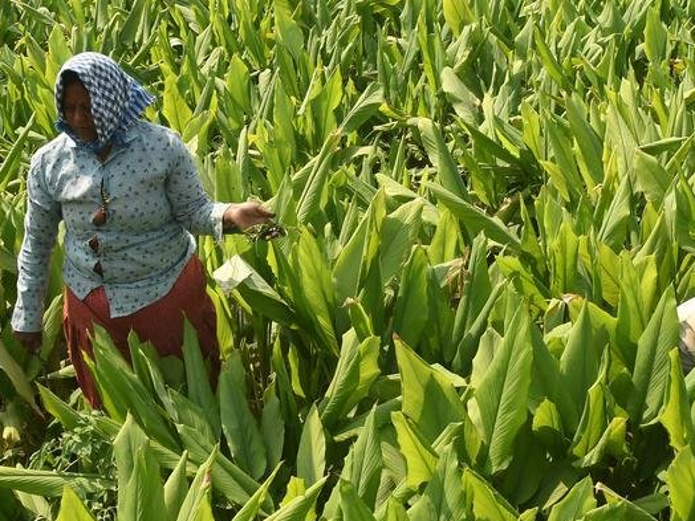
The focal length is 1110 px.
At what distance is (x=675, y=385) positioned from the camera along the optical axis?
2069 mm

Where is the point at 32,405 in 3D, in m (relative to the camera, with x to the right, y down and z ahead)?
(-0.85, 0.39, 3.09)

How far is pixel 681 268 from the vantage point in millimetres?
2917

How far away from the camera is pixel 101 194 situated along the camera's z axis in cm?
259

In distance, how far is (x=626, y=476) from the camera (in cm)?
240

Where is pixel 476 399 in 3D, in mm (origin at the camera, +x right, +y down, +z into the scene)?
(258, 276, 2189)

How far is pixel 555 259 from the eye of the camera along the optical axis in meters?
2.86

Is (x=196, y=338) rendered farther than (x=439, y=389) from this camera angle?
Yes

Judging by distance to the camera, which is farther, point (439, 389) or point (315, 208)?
point (315, 208)

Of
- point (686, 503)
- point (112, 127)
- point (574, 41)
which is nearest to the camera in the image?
point (686, 503)

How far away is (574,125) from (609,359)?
1.42 metres

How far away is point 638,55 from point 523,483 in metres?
3.57

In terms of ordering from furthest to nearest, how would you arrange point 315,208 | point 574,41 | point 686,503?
point 574,41 → point 315,208 → point 686,503

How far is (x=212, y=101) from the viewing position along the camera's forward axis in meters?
4.40

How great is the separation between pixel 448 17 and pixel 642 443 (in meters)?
3.54

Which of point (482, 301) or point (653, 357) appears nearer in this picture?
point (653, 357)

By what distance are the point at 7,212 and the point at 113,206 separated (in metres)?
0.85

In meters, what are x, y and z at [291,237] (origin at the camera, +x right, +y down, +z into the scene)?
(-0.15, -0.06, 2.98)

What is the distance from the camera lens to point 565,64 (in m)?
4.70

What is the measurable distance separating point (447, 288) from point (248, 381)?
2.01ft

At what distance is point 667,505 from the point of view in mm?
2250

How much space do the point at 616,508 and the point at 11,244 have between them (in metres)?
2.06

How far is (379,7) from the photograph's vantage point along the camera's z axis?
621 cm
